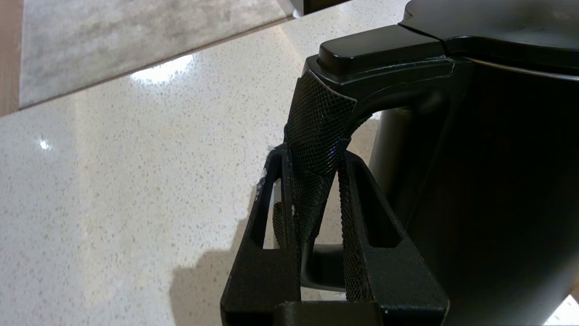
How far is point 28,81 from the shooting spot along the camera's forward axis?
168.7 cm

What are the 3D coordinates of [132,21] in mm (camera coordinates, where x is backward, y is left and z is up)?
(-1884, 978, 878)

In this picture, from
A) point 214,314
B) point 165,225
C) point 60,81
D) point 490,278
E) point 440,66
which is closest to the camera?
point 440,66

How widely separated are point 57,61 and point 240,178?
6.674 feet

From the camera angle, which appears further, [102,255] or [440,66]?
[102,255]

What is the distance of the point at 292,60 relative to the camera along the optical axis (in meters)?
0.39

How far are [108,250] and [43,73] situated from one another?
1974 mm

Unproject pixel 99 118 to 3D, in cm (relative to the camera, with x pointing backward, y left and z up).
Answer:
(-36.5, 23.1, 5.4)

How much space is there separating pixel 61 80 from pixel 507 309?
2122 mm

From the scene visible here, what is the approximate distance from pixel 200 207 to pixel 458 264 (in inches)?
9.20

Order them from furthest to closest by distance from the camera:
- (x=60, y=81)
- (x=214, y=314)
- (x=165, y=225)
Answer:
(x=60, y=81)
(x=165, y=225)
(x=214, y=314)

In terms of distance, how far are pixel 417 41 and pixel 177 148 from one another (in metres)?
0.29

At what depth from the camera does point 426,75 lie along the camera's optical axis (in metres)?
0.10

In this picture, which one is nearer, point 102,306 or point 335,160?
point 335,160

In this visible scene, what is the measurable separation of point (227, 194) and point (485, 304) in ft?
0.75

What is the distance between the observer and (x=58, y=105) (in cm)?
37.9

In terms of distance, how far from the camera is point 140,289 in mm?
266

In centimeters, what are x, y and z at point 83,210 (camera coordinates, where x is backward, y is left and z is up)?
(-30.6, 21.2, -4.9)

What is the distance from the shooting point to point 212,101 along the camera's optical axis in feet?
1.20

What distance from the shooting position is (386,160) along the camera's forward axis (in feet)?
0.43

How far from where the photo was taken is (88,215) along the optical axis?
303mm

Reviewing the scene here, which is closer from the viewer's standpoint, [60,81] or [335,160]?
[335,160]

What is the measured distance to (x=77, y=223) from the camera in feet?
0.98
